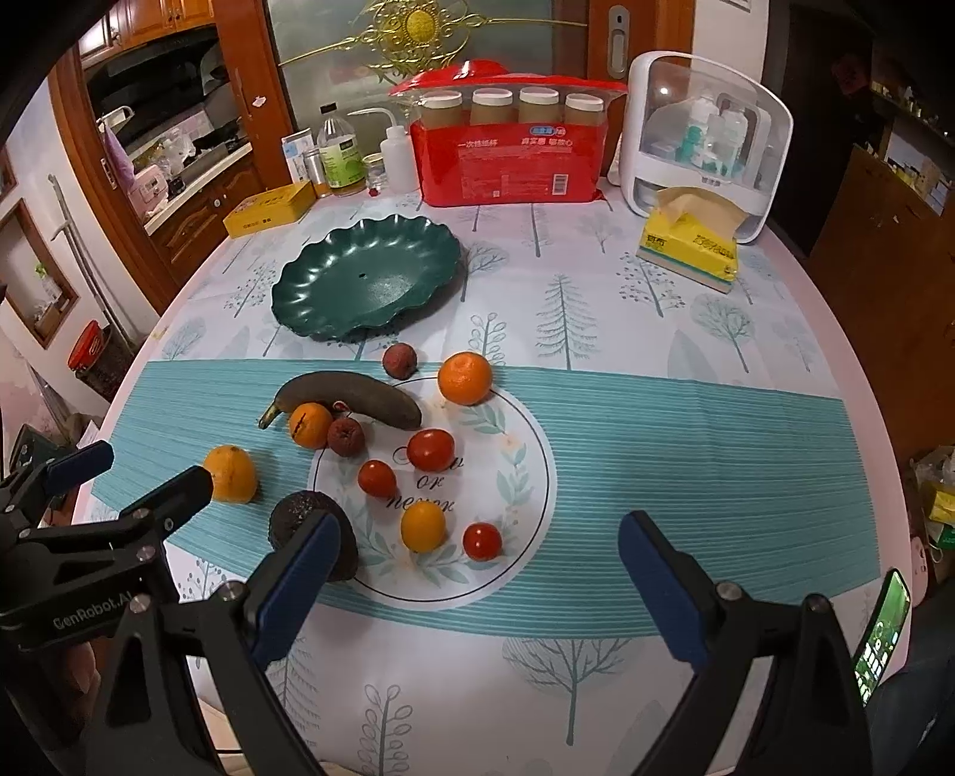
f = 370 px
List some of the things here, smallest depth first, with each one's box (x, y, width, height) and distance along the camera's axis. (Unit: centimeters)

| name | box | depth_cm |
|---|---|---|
| red tomato | [463, 522, 40, 39] | 23.1 |
| orange fruit | [401, 501, 45, 52] | 23.3 |
| red tomato | [357, 460, 40, 38] | 25.8 |
| red tomato | [406, 429, 49, 43] | 26.4 |
| orange fruit | [288, 402, 45, 47] | 27.5 |
| brown lychee | [327, 417, 38, 40] | 27.6 |
| orange fruit | [438, 352, 55, 53] | 28.9 |
| dark brown banana | [258, 371, 164, 59] | 29.1 |
| brown lychee | [382, 343, 35, 37] | 31.2 |
| yellow tissue pack | [639, 187, 107, 106] | 36.0 |
| red plastic cup package | [391, 60, 235, 147] | 38.8 |
| green scalloped plate | [272, 214, 189, 124] | 41.5 |
| clear plastic bottle | [316, 103, 49, 93] | 50.3 |
| yellow cardboard box | [223, 181, 93, 57] | 51.4 |

